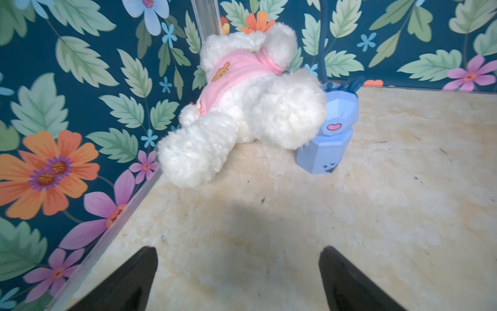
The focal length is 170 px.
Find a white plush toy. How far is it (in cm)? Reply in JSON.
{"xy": [254, 104], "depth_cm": 17.1}
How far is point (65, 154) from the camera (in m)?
0.220
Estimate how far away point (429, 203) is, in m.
0.191
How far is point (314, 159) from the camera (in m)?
0.215
